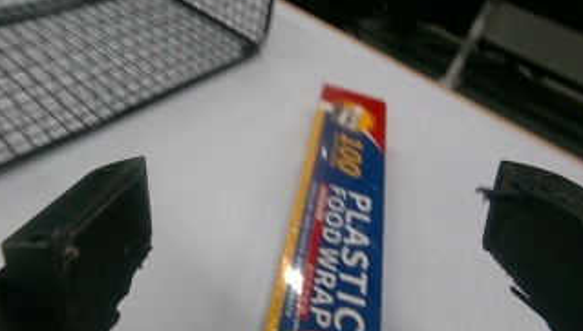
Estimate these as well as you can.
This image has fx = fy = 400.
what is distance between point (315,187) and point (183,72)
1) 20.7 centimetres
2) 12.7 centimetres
1
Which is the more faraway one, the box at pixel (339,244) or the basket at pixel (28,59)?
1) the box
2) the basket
2
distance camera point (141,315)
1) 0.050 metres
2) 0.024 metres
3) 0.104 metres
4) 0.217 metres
4
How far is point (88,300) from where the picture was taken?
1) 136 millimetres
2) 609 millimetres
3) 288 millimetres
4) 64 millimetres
4
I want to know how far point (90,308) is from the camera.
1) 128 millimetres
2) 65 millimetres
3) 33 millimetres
2
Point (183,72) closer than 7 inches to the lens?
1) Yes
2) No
2
